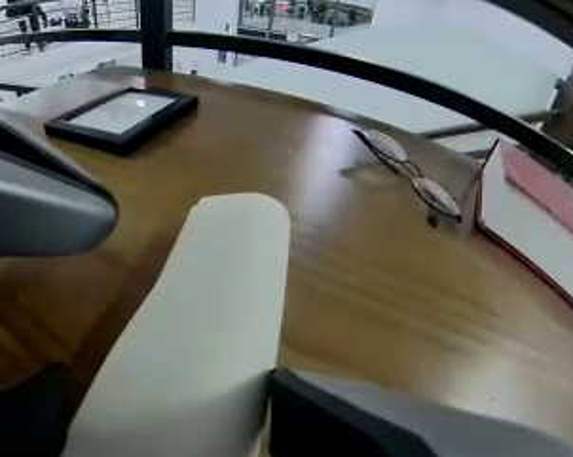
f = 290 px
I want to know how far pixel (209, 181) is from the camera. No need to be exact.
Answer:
22 cm
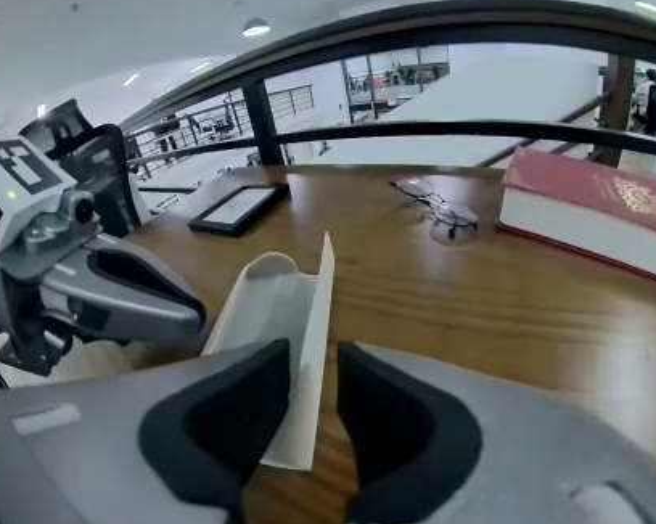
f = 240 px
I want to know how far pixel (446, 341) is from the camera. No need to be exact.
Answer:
17 cm
